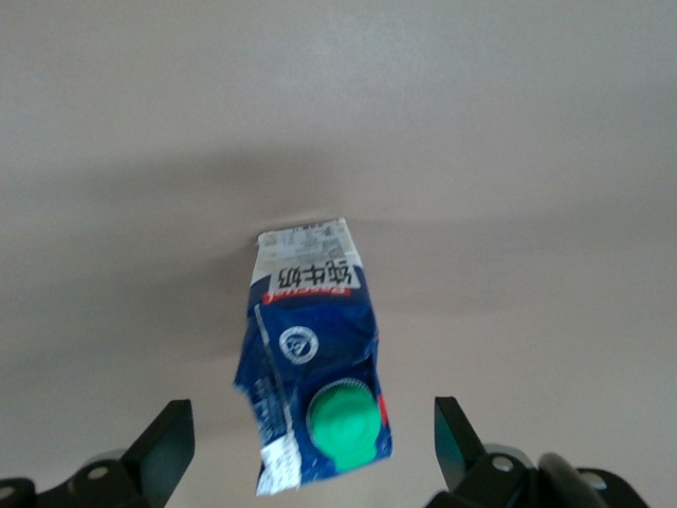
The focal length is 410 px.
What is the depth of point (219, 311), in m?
0.370
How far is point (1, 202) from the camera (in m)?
0.320
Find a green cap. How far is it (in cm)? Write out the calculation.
Pixel: (344, 415)
Endpoints: (315, 441), (378, 409)
Size in the image = √((378 − 315)² + (441 − 409)²) = 71 px
Actual size ≈ 3.1 cm
Depth = focal length × actual size ÷ size in the image = 410 × 3.1 ÷ 71 = 17.9 cm
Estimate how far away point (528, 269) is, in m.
0.392
